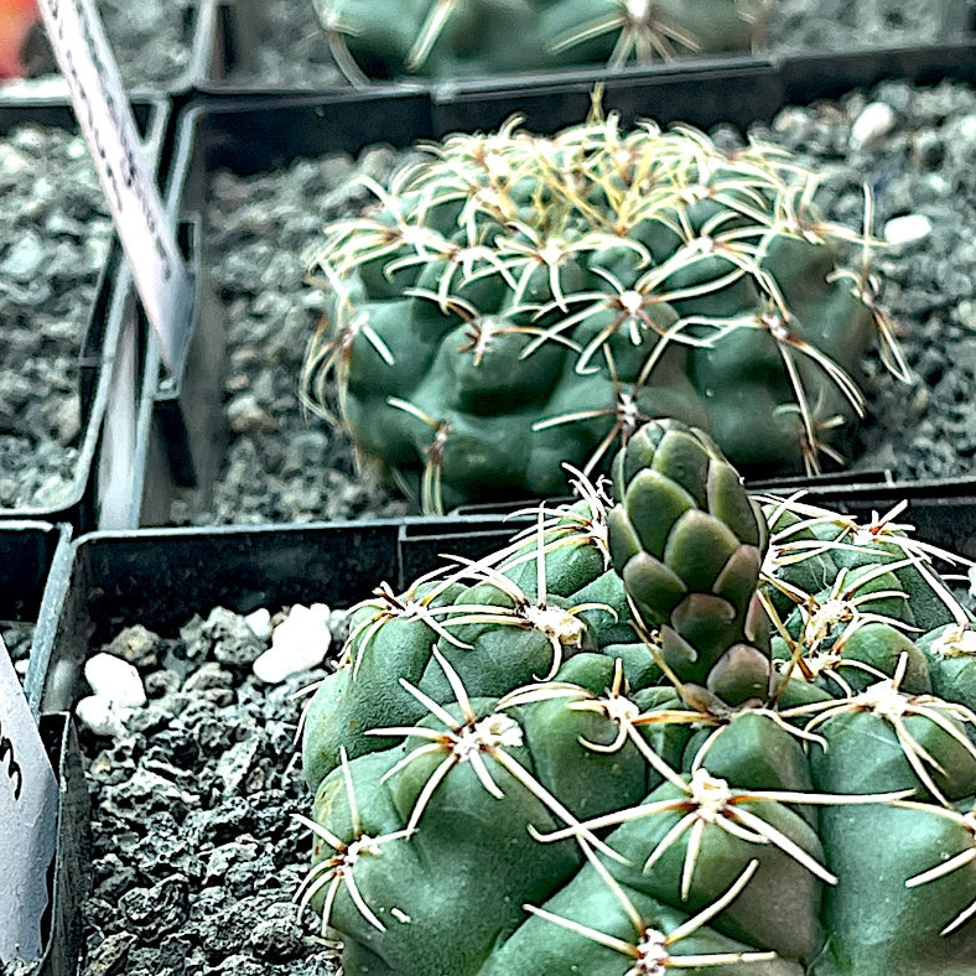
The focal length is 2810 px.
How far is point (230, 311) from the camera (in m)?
0.207
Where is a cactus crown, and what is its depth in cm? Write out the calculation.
Position in the image: (593, 309)
Endpoints: (312, 341), (875, 285)
Apparent size = sqrt((875 - 312)**2 + (341 - 285)**2) = 566 px
True size ~ 3.5 cm
Depth = focal length * true size / apparent size = 2810 * 3.5 / 566 = 17.4 cm
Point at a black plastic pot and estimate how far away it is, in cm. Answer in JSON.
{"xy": [705, 105], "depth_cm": 21.8}
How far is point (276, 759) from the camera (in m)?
0.162
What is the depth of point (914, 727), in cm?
13.0
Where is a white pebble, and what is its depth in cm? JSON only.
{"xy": [296, 643], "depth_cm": 16.9}
